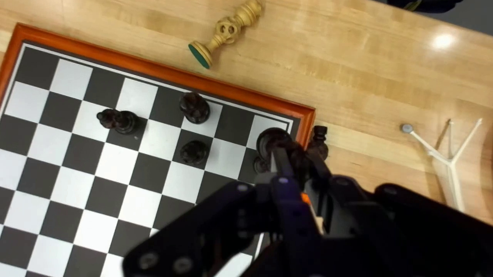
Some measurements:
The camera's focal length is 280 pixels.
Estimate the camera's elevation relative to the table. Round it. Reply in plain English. The lens's height over the table is 35 cm.
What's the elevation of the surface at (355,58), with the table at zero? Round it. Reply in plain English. The surface at (355,58) is 0 cm above the table.
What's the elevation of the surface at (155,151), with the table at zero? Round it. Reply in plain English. Relative to the table, the height of the surface at (155,151) is 2 cm.
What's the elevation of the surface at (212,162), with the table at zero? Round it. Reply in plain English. Measured up from the table, the surface at (212,162) is at 2 cm.
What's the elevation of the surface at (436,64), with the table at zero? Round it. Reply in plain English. Relative to the table, the height of the surface at (436,64) is 0 cm.
